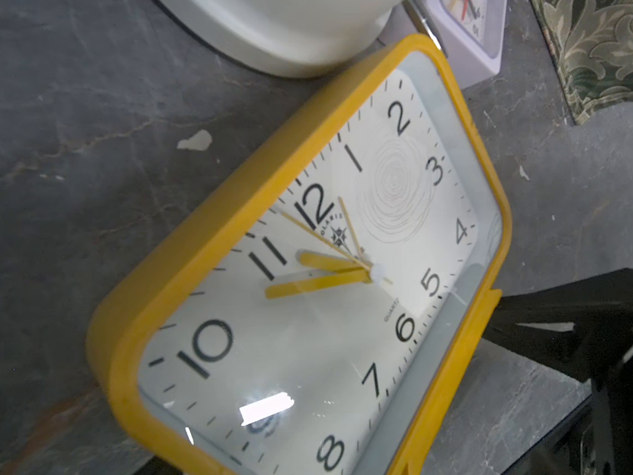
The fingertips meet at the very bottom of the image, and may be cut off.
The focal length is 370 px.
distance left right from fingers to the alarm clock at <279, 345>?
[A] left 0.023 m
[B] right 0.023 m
A
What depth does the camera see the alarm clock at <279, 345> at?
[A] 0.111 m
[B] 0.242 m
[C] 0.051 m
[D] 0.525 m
A
